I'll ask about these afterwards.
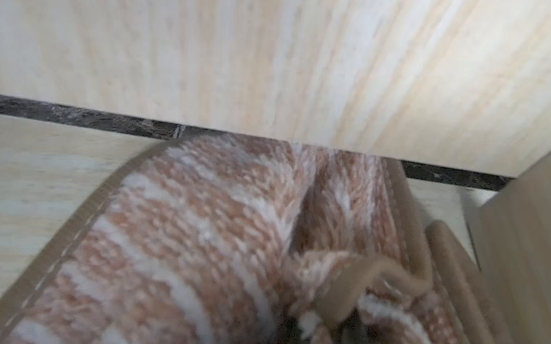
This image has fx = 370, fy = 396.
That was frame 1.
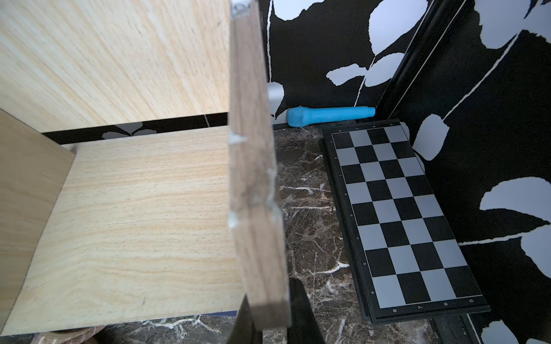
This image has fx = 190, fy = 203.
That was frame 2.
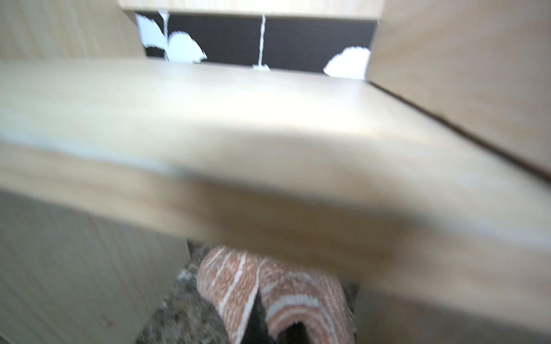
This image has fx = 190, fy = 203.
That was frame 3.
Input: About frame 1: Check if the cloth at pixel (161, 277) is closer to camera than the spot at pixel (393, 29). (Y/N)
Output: N
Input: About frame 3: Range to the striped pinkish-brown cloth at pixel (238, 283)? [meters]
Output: Somewhere near 0.100 m.
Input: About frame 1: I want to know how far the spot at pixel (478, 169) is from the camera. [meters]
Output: Its depth is about 0.108 m.
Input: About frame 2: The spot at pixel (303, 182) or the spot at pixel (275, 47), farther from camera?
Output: That would be the spot at pixel (303, 182).
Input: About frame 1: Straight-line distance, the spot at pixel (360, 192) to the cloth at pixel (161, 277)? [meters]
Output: Roughly 0.054 m in a straight line.
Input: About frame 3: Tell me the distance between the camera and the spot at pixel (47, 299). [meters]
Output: 0.123 m from the camera.
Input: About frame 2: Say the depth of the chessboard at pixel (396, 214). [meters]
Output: That's 0.357 m.
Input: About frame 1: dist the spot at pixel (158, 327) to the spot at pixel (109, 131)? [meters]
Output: roughly 0.067 m
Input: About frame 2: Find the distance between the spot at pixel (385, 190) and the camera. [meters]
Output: Its depth is about 0.376 m.
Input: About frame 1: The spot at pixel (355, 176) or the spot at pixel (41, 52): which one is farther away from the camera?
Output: The spot at pixel (355, 176) sits farther back.
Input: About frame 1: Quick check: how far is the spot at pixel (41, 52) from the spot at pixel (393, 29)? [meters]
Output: approx 0.077 m
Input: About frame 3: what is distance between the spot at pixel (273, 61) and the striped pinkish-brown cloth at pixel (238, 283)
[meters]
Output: Approximately 0.336 m.
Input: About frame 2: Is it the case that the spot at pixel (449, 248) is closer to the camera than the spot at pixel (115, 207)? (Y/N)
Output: N
